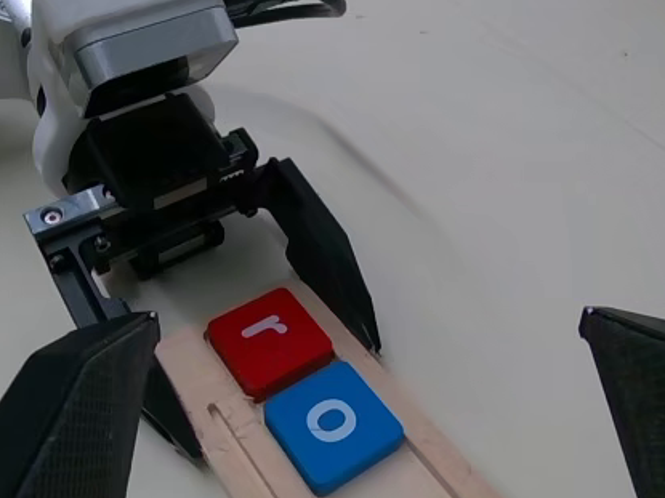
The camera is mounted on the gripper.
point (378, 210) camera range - 28 cm.
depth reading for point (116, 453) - 8 cm.
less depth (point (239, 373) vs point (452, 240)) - Point (239, 373).
